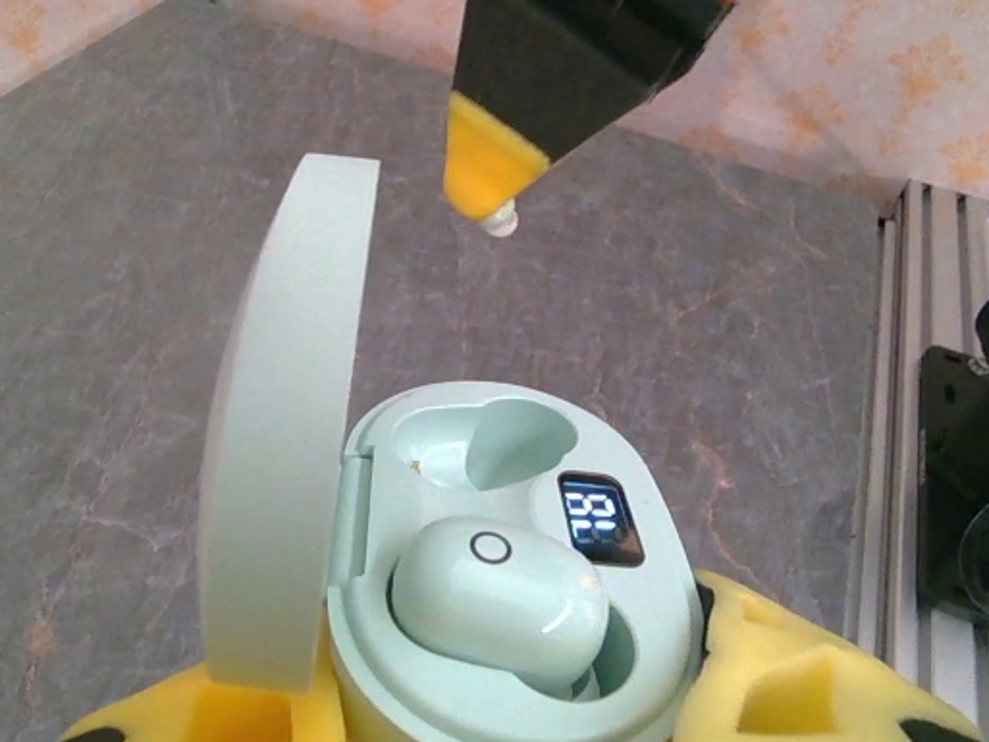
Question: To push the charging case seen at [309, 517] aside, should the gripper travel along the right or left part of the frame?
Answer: Left

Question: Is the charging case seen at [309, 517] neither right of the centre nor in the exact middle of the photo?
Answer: Yes

